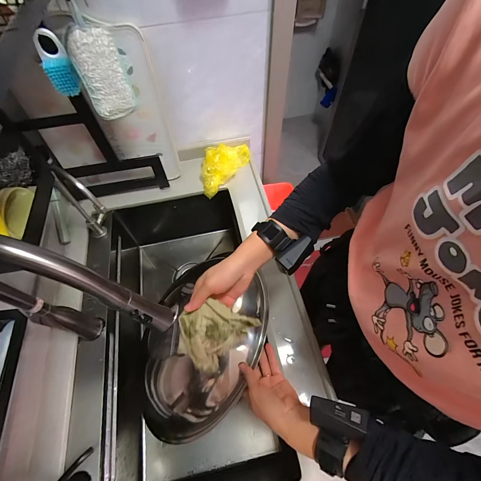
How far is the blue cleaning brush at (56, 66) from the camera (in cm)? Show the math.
Edges: (39, 27), (73, 96)
True span parallel to the image plane ≈ 13.5 cm
Apparent span = √((73 - 39)² + (96 - 27)²) = 77 px
Focal length ≈ 260 px
Depth = focal length · true span / apparent span = 260 · 13.5 / 77 = 45.6 cm
